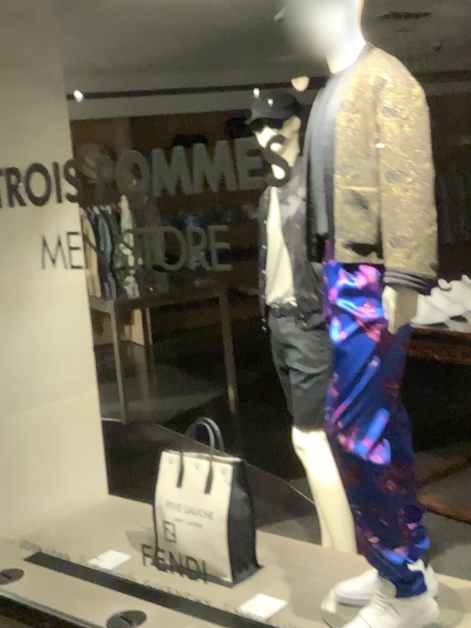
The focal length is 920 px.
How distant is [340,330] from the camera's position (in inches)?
101

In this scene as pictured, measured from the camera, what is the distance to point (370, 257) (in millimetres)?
2539

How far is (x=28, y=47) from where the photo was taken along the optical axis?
367 cm

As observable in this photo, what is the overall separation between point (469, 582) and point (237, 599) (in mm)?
713

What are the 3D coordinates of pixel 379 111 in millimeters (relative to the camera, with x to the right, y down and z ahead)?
(395, -553, 2477)

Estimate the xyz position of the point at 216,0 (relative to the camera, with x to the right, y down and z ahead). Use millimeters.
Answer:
(-99, -1659, 4722)

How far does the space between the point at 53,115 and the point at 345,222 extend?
178 cm

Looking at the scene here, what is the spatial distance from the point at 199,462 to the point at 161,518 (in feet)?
0.83

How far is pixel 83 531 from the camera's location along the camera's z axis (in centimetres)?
362

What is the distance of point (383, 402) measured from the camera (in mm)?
2604

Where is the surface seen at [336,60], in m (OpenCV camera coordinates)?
(0.28, -0.70, 2.50)

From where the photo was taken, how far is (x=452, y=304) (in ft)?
14.1

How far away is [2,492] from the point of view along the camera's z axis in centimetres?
360

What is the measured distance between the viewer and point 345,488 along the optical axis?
266cm

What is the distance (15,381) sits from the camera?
12.0 ft
